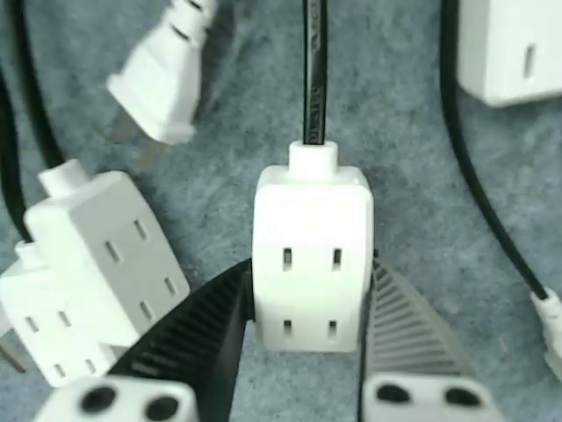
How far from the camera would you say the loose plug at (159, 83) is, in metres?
0.100 m
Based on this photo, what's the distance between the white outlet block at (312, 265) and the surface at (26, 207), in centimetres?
10.2 cm
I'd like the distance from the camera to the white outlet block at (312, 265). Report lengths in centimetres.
10.2 cm
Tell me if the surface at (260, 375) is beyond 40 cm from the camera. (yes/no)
no
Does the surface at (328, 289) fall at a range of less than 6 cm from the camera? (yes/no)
no
